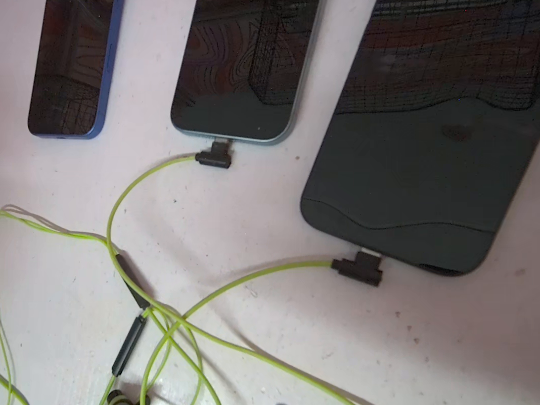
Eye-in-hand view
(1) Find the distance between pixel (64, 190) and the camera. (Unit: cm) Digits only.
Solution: 21.7
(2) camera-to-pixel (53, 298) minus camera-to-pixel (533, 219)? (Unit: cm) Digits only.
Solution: 4.3
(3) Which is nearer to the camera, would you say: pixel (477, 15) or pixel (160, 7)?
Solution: pixel (477, 15)
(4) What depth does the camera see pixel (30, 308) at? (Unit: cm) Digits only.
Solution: 20.8
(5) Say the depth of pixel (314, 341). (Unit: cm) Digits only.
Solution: 16.8
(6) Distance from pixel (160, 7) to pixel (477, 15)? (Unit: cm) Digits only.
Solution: 16.7
